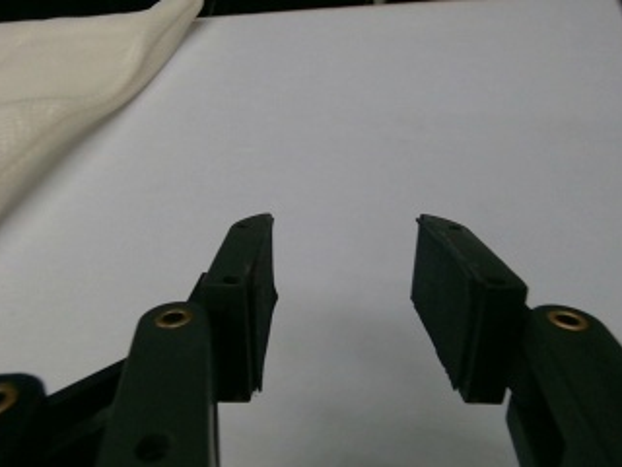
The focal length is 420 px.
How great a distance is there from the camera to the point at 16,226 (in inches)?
8.32

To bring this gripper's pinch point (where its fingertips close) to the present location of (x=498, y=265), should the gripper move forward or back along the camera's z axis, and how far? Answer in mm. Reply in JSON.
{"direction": "back", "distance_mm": 32}

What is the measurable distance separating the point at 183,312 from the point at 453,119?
0.20 metres

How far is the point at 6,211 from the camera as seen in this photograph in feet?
0.72

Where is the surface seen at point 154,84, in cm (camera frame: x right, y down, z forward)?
(-11.0, -10.4, 29.4)

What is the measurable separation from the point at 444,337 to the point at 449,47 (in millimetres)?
242

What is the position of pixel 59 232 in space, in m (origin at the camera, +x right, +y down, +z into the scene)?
(-0.124, 0.000, 0.205)

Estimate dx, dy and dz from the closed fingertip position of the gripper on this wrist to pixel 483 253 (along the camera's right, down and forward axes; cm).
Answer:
(2.6, -0.4, -2.8)

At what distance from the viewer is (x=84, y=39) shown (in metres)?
0.36

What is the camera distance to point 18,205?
0.724 feet

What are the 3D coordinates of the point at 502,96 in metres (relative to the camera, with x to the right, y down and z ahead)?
(0.106, -0.076, 0.233)

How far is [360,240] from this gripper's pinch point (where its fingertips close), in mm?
71

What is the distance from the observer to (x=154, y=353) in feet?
0.20

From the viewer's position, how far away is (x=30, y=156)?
235mm

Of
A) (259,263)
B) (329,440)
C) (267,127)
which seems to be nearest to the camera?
(259,263)

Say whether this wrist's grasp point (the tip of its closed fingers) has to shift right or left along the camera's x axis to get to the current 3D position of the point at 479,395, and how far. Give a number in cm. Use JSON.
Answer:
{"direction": "right", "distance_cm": 2.4}

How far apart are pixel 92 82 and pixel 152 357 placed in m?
0.31

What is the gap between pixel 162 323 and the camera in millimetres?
68

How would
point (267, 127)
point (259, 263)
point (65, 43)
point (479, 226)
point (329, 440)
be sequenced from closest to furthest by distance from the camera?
point (259, 263) → point (329, 440) → point (479, 226) → point (267, 127) → point (65, 43)

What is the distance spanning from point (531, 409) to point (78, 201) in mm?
221

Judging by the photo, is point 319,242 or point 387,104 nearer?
point 319,242

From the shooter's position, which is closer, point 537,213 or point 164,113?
point 537,213

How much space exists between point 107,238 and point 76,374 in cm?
6.6

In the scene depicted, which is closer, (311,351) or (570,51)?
(311,351)

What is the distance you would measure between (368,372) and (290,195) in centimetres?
9.4

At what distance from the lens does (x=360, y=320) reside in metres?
0.16

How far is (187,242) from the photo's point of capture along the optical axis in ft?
0.63
